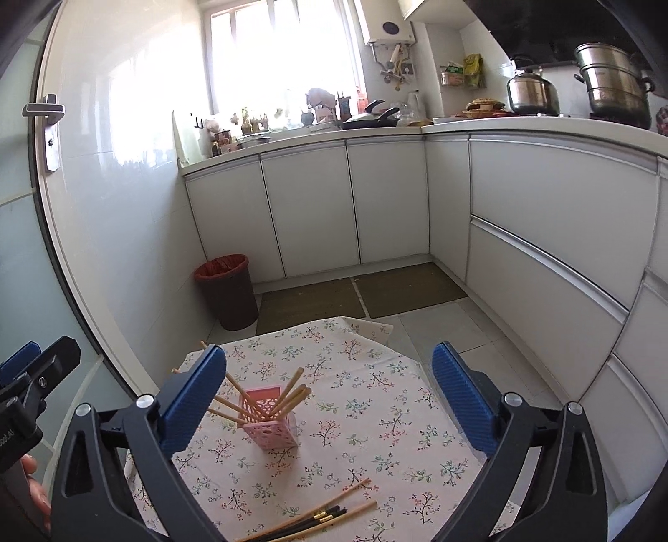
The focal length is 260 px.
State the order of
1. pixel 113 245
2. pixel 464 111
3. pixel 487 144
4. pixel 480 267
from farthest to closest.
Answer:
pixel 464 111 > pixel 480 267 > pixel 487 144 > pixel 113 245

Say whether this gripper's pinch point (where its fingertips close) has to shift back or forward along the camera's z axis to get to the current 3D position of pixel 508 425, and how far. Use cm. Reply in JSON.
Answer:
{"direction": "back", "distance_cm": 7.8}

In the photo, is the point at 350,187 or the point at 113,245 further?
the point at 350,187

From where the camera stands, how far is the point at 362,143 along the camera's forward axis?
107.7 cm

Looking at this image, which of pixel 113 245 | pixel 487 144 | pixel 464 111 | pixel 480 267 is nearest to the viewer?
pixel 113 245

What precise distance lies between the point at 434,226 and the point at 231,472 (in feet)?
4.261

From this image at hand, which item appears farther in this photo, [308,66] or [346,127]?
[308,66]

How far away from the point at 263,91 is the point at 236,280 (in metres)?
1.364

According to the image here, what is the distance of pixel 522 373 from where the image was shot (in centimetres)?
64.2

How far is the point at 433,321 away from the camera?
988 millimetres

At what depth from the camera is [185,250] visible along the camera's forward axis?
103.7 centimetres

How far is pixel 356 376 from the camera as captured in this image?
50.4 cm

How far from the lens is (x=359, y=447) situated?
14.05 inches

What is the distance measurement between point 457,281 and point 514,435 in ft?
4.139

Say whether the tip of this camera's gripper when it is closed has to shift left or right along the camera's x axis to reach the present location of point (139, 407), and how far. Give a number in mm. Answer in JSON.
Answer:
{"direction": "left", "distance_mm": 61}

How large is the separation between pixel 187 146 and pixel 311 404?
1.280m

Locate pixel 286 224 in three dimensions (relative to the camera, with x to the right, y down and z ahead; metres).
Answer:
(-0.209, -0.249, 1.216)

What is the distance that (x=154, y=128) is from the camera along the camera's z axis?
0.762 m

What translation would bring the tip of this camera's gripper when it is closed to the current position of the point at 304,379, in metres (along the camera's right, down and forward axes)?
(-0.053, 0.184, 0.384)

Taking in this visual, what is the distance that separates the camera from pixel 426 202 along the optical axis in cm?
123.1

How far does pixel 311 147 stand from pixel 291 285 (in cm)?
72.7

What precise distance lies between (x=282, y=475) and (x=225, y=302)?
85.9cm

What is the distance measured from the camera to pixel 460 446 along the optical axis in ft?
1.022

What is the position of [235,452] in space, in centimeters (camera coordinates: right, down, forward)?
(-16.9, 32.0, 36.1)

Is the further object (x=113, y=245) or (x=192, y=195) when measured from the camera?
(x=192, y=195)

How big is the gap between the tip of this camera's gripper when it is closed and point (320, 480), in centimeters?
33.6

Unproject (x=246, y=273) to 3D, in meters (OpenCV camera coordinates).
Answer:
(-0.365, -0.010, 1.099)
